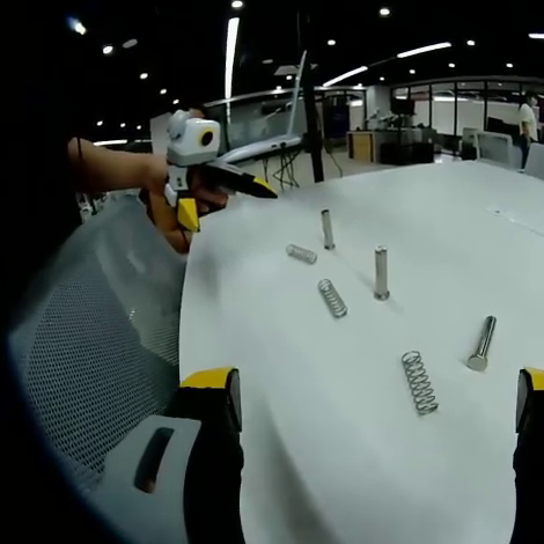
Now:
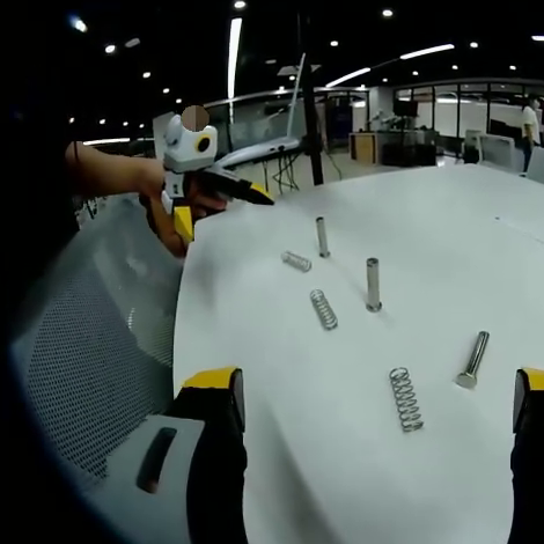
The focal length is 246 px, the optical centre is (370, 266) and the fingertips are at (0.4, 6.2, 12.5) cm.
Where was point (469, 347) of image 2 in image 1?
[477, 331]
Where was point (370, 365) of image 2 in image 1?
[380, 352]
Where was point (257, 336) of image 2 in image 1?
[264, 327]
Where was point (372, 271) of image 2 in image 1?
[380, 259]
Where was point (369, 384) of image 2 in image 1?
[379, 371]
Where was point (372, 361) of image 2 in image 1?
[381, 348]
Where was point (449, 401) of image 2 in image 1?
[461, 383]
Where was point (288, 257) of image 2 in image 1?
[293, 250]
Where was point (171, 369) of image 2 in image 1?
[177, 363]
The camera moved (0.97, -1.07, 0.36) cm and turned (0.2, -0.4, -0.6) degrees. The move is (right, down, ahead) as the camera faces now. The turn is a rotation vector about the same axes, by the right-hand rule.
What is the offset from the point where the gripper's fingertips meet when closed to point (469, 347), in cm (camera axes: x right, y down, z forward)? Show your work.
In image 1: (477, 331)
Lens distortion: too large to triangulate
Depth by eye ≈ 20.7 cm
Right of the camera ≈ 9.2 cm
Down from the camera ≈ 7.6 cm
From the fingertips = (right, down, depth) - fingertips = (9.2, 7.6, 20.7) - (0.4, 6.2, 12.5) = (8.8, 1.4, 8.2) cm
Would the fingertips close on that exact spot? no
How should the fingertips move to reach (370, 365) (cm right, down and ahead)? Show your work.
In image 1: (380, 352)
Lens distortion: too large to triangulate
Depth by eye ≈ 19.8 cm
Right of the camera ≈ 0.0 cm
Down from the camera ≈ 8.5 cm
From the fingertips = (right, down, depth) - fingertips = (0.0, 8.5, 19.8) - (0.4, 6.2, 12.5) = (-0.4, 2.3, 7.3) cm
Would the fingertips close on that exact spot? no
